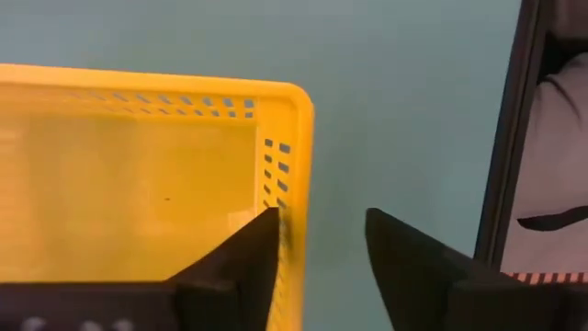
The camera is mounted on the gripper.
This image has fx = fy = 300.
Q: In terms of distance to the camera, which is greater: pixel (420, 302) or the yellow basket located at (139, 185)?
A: the yellow basket located at (139, 185)
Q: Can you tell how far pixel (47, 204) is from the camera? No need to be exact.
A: 0.14 m
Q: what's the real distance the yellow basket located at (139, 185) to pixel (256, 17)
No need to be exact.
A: 0.11 m
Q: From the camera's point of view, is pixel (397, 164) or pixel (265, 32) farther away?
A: pixel (397, 164)
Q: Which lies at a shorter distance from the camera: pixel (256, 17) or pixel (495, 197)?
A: pixel (256, 17)
